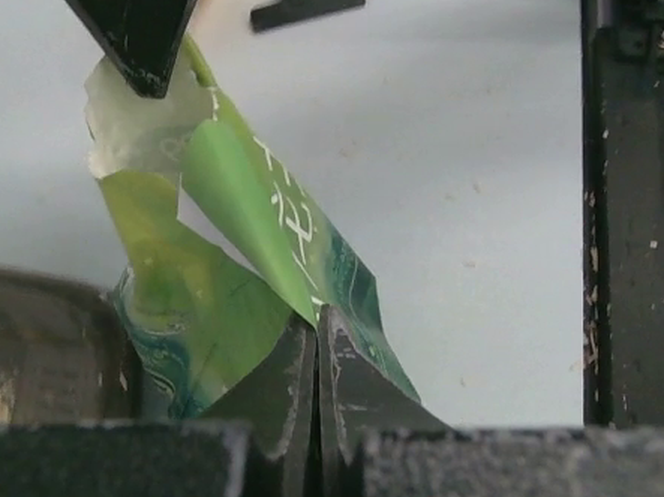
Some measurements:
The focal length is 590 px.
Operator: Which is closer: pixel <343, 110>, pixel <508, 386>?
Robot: pixel <508, 386>
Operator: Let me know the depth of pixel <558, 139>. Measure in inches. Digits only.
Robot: 18
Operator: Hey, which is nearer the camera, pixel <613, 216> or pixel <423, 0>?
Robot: pixel <613, 216>
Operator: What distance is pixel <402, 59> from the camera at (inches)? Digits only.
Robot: 19
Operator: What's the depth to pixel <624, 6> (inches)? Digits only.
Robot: 18
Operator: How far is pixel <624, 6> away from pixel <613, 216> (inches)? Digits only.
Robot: 7
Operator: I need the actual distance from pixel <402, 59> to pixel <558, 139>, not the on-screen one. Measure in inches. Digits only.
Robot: 6
